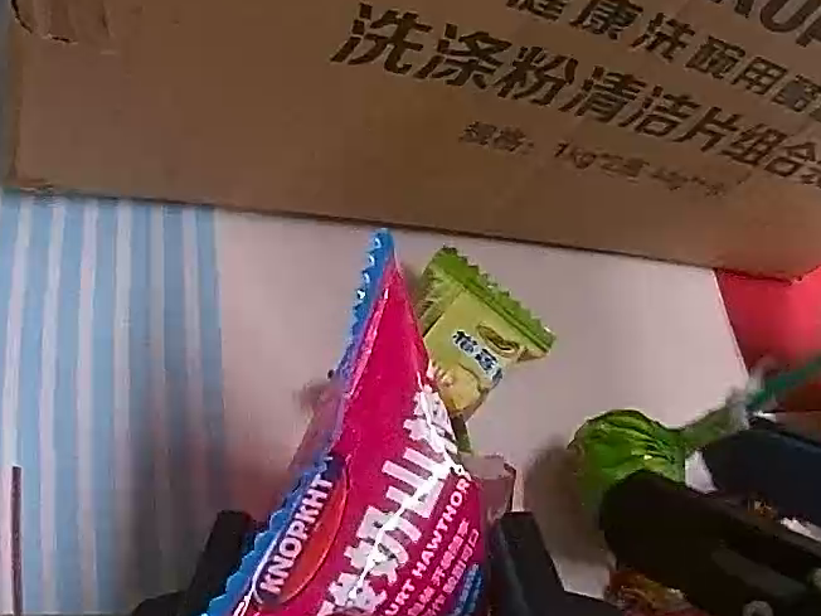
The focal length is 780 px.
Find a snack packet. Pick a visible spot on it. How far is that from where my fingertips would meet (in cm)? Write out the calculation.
Where the fingertips would meet: pixel (372, 540), depth ≈ 13.1 cm
Snack packet: pixel (477, 326), depth ≈ 14.9 cm
Ahead = object depth - fingertip depth = 14.9 - 13.1 = 1.8 cm
Right of the fingertips ≈ 2.0 cm
Down from the fingertips ≈ -3.7 cm
Total distance = √(ahead² + right² + down²) = √(1.8² + 2.0² + (-3.7)²) = 4.6 cm
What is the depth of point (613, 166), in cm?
15.7
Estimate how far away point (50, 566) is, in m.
0.115
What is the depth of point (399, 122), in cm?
13.7
